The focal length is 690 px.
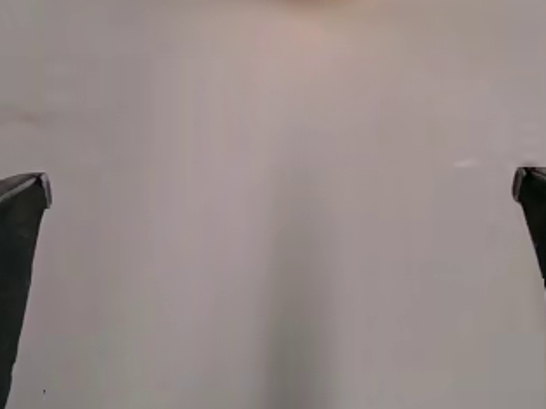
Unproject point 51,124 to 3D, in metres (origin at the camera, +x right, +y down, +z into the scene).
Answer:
(-0.068, -0.024, 0.207)

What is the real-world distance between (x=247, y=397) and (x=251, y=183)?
0.062 meters

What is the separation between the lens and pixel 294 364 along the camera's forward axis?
17.6cm

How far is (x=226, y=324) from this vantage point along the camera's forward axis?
17.9 cm

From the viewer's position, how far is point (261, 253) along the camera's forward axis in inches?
7.55

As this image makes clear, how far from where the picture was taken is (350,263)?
19.2cm

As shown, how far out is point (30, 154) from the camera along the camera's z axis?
201mm

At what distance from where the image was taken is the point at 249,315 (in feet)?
0.597

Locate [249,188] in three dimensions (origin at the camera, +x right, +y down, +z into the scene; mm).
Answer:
(-7, -5, 203)

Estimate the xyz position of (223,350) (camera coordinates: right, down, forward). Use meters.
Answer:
(-0.012, 0.036, 0.176)

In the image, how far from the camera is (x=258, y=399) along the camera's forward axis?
17.1 centimetres

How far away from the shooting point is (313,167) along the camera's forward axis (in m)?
0.209

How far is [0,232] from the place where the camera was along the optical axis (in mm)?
83
